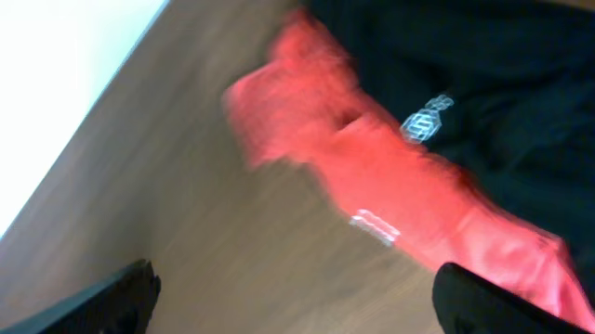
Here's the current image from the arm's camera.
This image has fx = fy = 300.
Which one is closer to the lens, the spot at (216, 186) or the small round white logo near (427, 119), in this image?
the small round white logo near (427, 119)
Say how far the small round white logo near (427, 119) is from the spot at (152, 80). Report lengths in mm.
350 mm
How far back from the spot at (593, 103) is the spot at (112, 29) along the optical axis, in mm?
170 mm
How far apart are the spot at (516, 63) and the spot at (309, 280) in real space, point to point, in mm?
269 mm
How far off is the spot at (309, 280) from whoever took this picture, in mm?
323 mm
